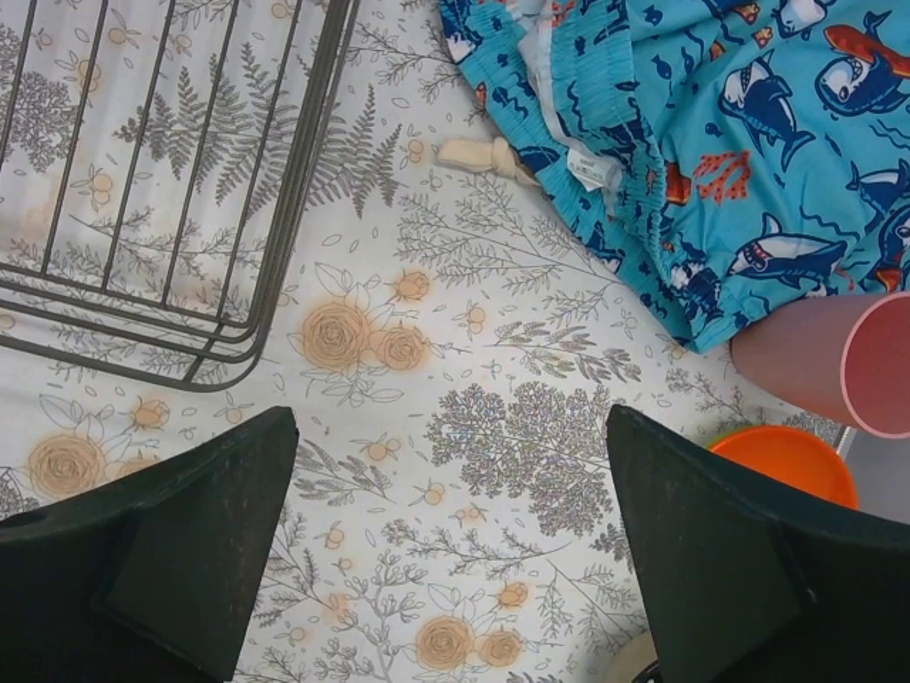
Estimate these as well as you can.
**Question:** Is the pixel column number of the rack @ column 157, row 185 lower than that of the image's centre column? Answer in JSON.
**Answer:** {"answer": "yes"}

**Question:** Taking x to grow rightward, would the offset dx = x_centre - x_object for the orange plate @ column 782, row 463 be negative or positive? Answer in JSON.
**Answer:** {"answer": "negative"}

